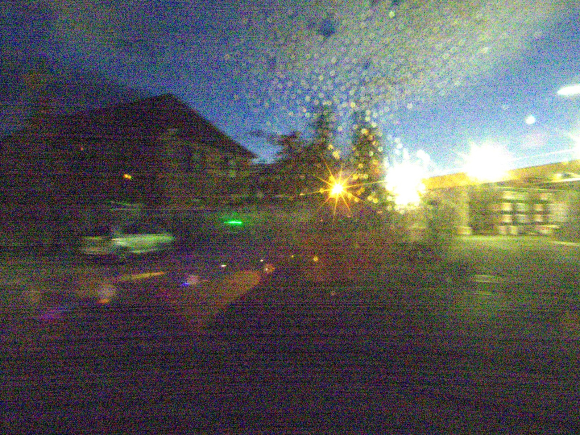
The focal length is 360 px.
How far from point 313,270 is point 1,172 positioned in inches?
1164

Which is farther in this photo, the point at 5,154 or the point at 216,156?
the point at 5,154

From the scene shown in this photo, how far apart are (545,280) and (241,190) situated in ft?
74.3

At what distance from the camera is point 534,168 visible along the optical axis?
140 feet

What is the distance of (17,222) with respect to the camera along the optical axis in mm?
27534

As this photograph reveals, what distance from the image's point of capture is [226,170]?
1064 inches

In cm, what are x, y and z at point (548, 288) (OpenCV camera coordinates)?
(585, 154, 779)

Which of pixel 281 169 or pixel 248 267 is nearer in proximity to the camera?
pixel 248 267

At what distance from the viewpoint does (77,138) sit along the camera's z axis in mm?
23446

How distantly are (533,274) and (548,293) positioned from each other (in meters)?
2.06

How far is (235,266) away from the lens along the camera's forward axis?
1254 cm

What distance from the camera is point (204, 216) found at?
17.6 m

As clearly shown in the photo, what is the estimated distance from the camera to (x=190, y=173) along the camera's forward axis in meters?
23.2

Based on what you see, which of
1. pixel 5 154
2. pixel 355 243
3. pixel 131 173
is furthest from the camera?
pixel 5 154

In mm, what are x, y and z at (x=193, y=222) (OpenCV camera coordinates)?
(-4970, 265, 18518)

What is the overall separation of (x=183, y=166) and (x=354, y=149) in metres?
14.7

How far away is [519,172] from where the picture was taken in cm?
4458

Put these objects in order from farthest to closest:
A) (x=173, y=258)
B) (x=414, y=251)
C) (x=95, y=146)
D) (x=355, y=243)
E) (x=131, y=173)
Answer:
(x=95, y=146)
(x=131, y=173)
(x=173, y=258)
(x=414, y=251)
(x=355, y=243)

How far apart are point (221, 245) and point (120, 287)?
8448mm

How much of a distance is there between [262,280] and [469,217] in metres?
51.0

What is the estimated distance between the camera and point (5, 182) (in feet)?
90.7

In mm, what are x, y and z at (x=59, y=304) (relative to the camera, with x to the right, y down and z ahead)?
(-4758, 1728, 7521)

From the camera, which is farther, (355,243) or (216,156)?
(216,156)
